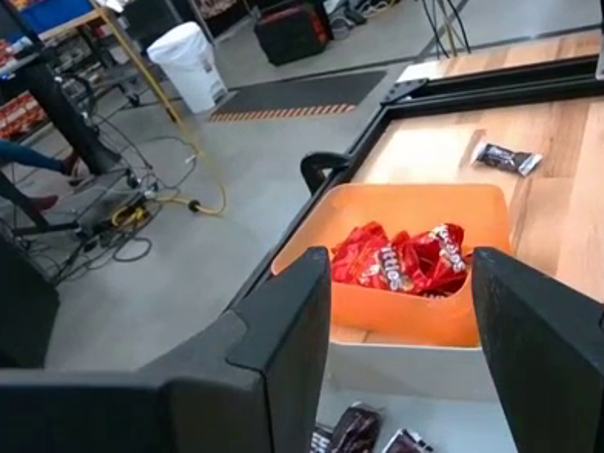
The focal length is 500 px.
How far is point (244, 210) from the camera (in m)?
2.584
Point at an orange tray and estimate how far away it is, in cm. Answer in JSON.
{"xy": [409, 207], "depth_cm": 47.7}
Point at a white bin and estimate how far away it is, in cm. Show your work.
Position in the image: (179, 51)
Edge pixels: (173, 82), (212, 52)
Apparent size = sqrt((212 - 173)**2 + (82 - 52)**2) = 49 px
Real size ~ 39.4 cm
Distance = focal length * real size / apparent size = 500 * 39.4 / 49 = 402.0 cm
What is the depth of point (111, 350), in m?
2.044
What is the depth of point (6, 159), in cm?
310.6
